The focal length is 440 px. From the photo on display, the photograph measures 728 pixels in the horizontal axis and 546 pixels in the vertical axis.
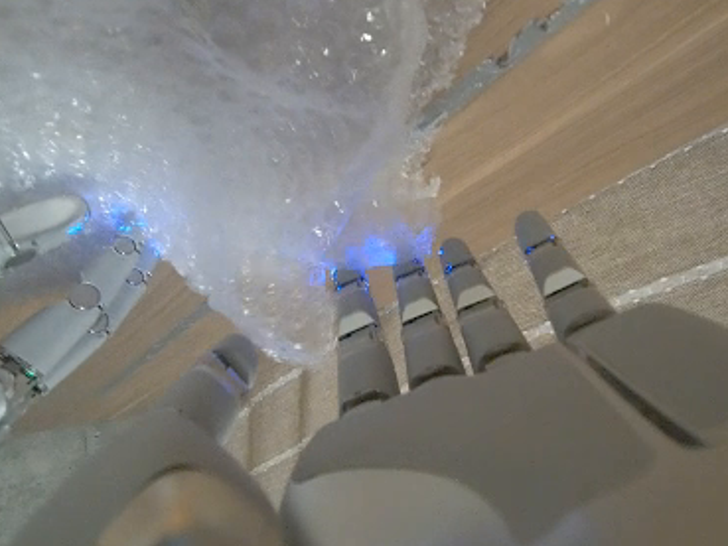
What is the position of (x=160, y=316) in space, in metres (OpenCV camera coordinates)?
(-0.186, 0.037, 0.419)

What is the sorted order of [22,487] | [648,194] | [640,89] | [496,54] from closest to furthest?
[496,54], [640,89], [648,194], [22,487]

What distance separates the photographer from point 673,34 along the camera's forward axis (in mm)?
238

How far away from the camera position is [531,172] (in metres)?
0.354

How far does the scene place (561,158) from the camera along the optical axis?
0.345 m

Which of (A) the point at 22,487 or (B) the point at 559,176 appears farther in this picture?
(A) the point at 22,487

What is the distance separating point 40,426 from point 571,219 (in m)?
0.814

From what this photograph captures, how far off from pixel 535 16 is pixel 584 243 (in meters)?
0.308

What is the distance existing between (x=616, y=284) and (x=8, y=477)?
0.907 metres

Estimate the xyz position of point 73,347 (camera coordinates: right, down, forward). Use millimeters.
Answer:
(-145, 35, 231)

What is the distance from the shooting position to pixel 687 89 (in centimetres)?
29.7

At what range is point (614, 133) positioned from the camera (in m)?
0.326

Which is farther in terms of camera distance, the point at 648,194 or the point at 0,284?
the point at 648,194

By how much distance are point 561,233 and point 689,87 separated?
190 millimetres

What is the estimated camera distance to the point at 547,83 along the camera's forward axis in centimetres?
24.9

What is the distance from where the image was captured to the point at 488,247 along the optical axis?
1.652 ft

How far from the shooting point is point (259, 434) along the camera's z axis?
0.823 meters

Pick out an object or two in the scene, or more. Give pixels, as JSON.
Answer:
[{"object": "wrap", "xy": [164, 85]}]
